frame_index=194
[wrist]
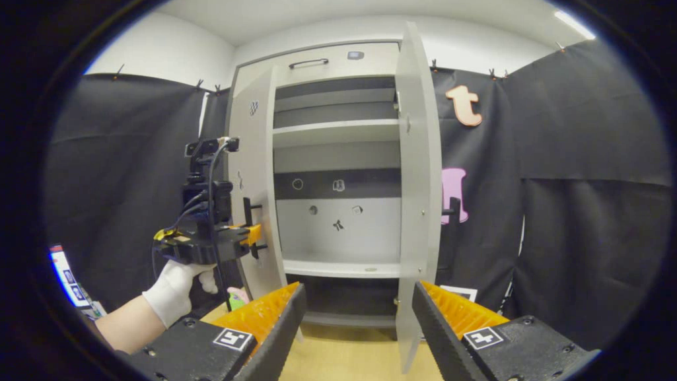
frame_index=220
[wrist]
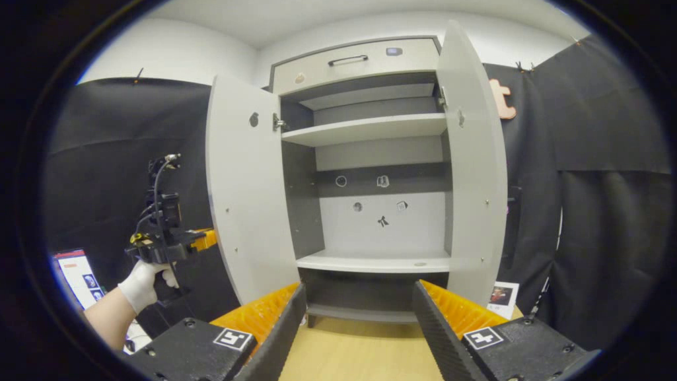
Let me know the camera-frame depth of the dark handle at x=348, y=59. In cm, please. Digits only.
51.7

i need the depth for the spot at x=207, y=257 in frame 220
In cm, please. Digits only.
101.6

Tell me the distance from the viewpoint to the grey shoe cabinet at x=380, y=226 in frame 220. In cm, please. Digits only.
92.3

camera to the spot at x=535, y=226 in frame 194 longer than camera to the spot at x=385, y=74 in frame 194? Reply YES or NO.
YES

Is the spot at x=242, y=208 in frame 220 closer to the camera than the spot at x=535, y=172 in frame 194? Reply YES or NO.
YES

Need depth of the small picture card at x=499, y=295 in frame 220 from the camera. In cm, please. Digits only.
52.8

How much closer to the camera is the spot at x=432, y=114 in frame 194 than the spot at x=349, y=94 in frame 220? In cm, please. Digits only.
44.0

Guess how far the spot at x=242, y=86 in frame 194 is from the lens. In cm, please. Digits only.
56.2

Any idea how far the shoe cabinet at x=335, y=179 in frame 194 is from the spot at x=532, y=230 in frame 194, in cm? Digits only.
110.2

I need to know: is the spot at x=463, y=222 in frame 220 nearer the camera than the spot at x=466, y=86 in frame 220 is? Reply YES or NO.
NO

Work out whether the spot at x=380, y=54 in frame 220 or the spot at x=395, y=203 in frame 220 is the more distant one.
spot at x=395, y=203 in frame 220

